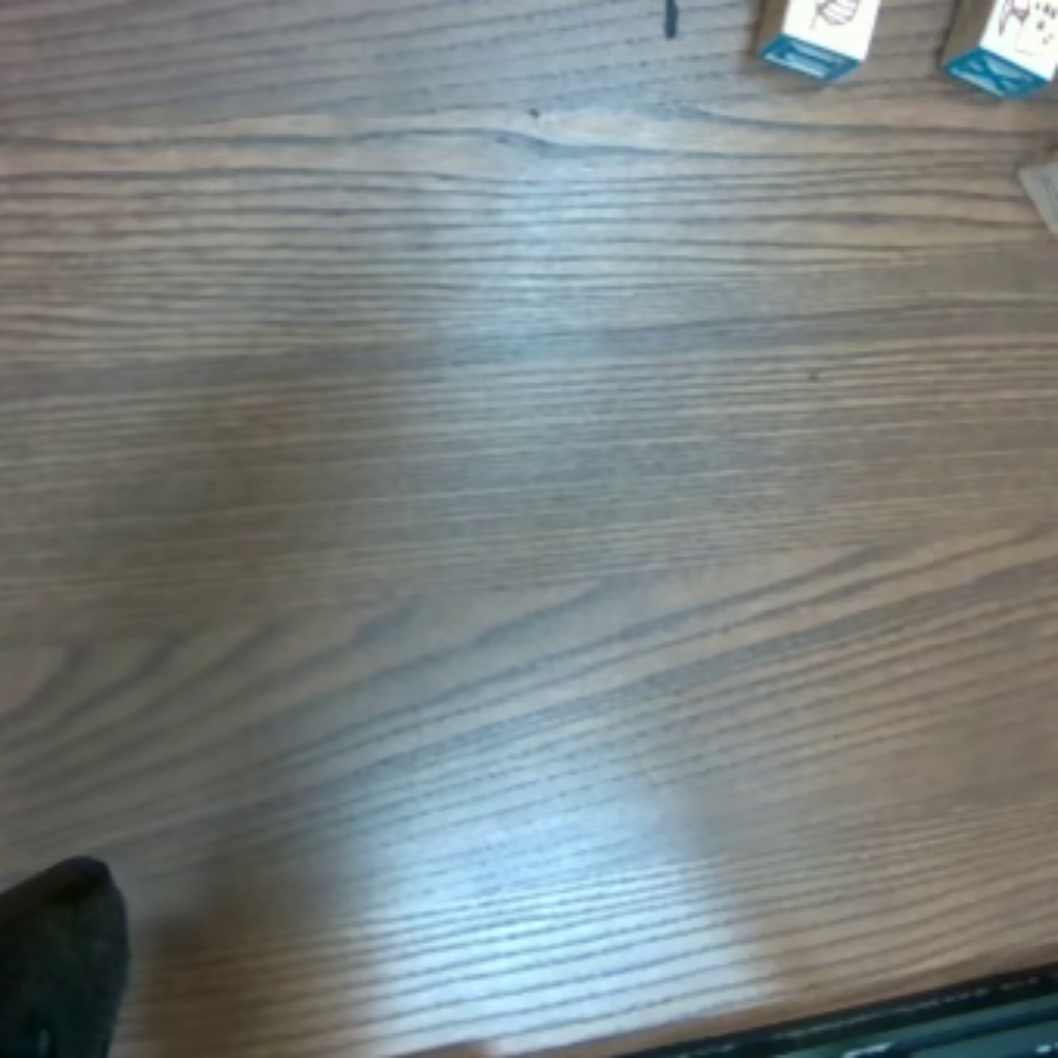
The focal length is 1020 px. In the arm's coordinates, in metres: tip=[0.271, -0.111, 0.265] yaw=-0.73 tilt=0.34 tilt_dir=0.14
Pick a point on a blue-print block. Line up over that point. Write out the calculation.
Blue-print block: pixel (978, 66)
Going straight down, the gripper lands at: (461, 506)
Gap right in the picture ≈ 0.179 m
Gap up in the picture ≈ 0.152 m
Picture right, in the arm's axes = (cos(yaw), sin(yaw)) = (cos(-0.73), sin(-0.73)) = (0.745, -0.667)
Picture up, in the arm's axes = (-sin(yaw), cos(yaw)) = (0.667, 0.745)
Move = gap right · picture right + gap up · picture up = 0.179 · (0.745, -0.667) + 0.152 · (0.667, 0.745) = (0.235, -0.006) m
New position = tip + move = (0.271, -0.111) + (0.235, -0.006) = (0.506, -0.117) m
Distance to move = √(0.235² + (-0.006)²) = 0.235 m
Lined up before the move (within 0.02 m)? 0.235 ≥ 0.02, so no
